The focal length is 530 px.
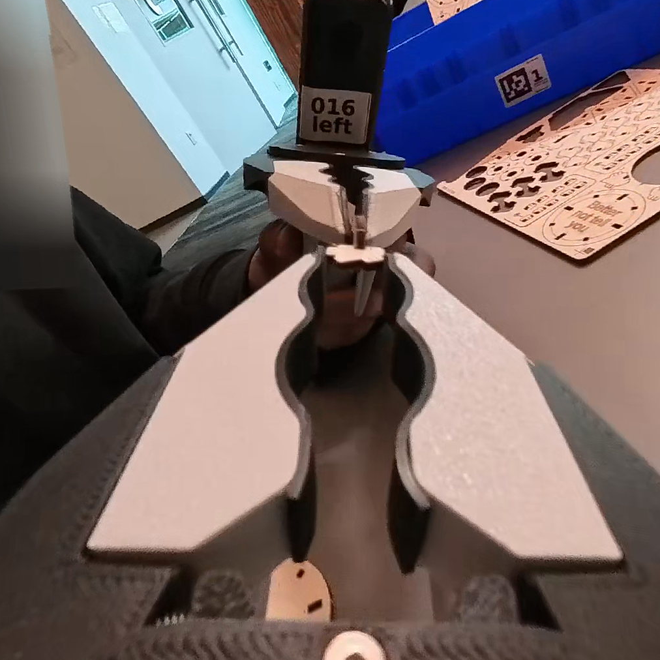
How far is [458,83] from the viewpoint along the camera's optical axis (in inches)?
16.98

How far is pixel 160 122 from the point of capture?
4.04m

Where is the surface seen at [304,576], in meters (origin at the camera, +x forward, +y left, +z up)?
(0.207, 0.009, -0.094)

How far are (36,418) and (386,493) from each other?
189 mm

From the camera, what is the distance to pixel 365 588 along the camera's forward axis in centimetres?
19.3

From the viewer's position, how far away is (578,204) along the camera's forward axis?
0.30 metres

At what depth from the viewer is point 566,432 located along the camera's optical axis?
7.9 centimetres

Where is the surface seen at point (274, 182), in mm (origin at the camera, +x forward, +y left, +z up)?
(203, 21, 58)

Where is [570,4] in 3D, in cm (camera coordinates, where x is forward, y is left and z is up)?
(37.9, -18.5, 24.9)

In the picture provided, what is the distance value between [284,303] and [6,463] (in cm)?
22.6

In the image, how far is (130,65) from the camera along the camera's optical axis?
12.880 ft

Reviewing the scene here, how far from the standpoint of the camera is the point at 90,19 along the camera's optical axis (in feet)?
12.15

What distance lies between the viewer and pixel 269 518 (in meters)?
0.07

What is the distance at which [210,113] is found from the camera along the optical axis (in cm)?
458.3
